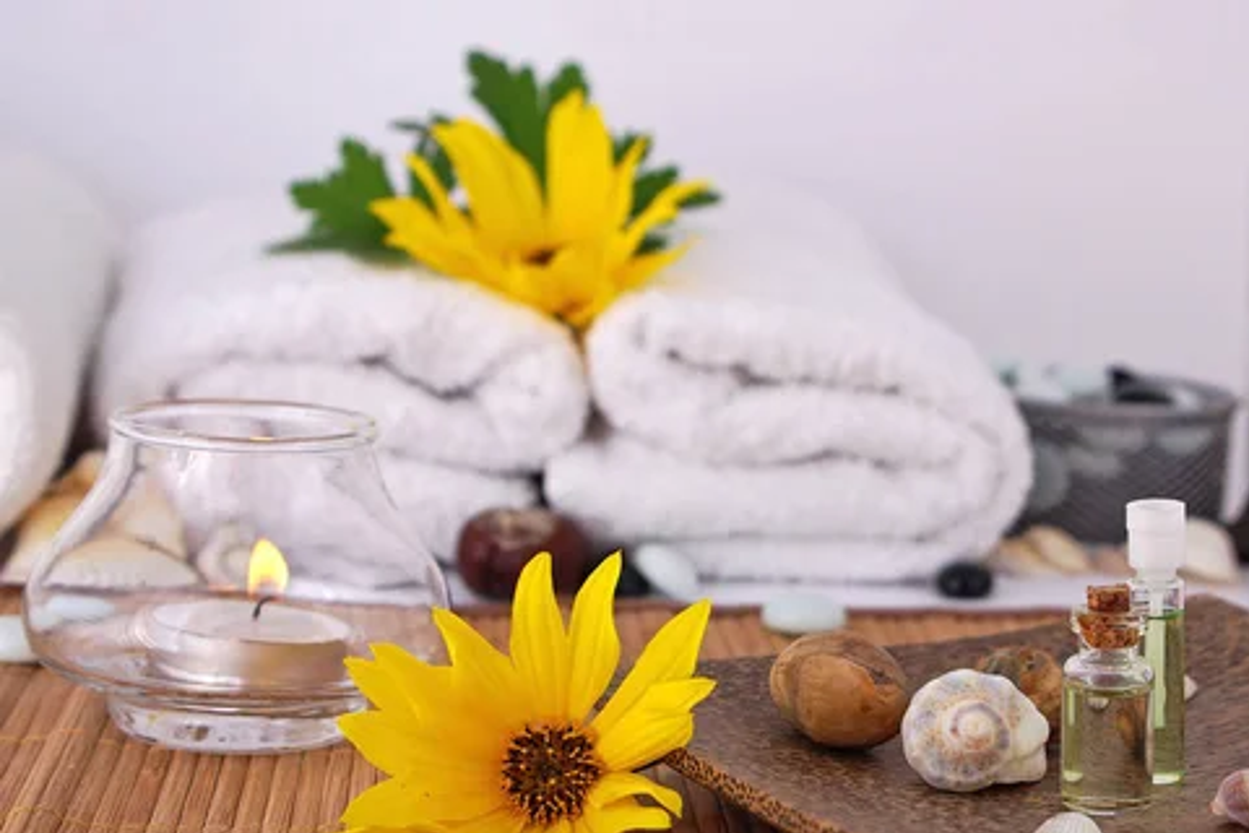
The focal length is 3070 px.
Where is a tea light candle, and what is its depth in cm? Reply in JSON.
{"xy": [248, 636], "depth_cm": 58.1}
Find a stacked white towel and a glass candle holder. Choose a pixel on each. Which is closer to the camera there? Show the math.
Stacked white towel: pixel (352, 357), depth: about 74.9 cm
Glass candle holder: pixel (232, 573), depth: about 60.3 cm
Comparison: 60.3 < 74.9
Closer to the camera: glass candle holder
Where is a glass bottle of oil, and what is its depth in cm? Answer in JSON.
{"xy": [1161, 623], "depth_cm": 53.6}
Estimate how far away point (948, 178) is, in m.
0.99
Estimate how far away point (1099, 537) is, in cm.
81.2
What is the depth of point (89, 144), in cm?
94.4
